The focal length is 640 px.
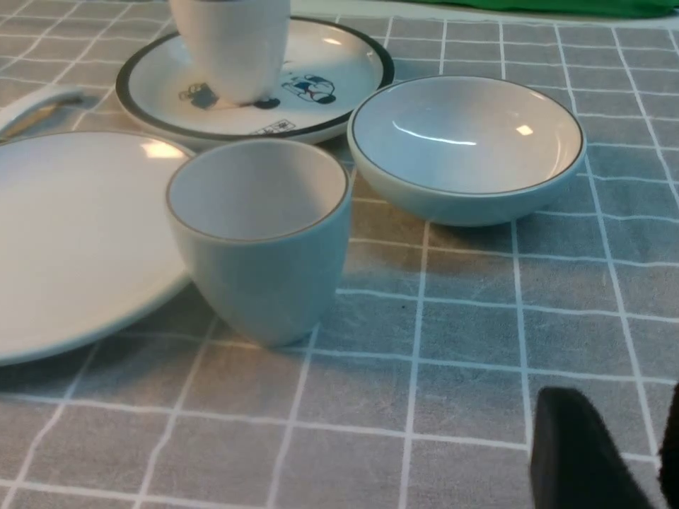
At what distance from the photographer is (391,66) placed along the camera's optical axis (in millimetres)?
452

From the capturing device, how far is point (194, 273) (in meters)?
0.257

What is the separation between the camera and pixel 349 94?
1.448 ft

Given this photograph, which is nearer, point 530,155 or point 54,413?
point 54,413

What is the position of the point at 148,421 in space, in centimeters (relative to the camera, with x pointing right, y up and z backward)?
(-7.6, -6.7, -26.3)

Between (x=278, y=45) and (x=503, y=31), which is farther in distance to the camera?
(x=503, y=31)

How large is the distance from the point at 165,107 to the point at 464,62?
22.0 centimetres

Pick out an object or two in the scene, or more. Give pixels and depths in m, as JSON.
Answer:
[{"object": "cup", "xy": [260, 240], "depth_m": 0.232}]

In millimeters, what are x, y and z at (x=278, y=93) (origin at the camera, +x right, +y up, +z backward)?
(-42, 111, -449)

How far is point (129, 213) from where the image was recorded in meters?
0.353

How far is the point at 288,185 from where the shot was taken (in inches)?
11.20

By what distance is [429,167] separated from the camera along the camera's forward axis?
15.25 inches

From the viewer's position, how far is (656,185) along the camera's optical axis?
36.5cm

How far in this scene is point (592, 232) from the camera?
337 millimetres

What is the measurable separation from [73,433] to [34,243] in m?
0.119

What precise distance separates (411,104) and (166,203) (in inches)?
7.90

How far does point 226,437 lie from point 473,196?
0.157 meters

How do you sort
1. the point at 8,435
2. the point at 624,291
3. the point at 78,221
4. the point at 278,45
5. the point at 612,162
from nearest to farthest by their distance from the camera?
1. the point at 8,435
2. the point at 624,291
3. the point at 78,221
4. the point at 612,162
5. the point at 278,45
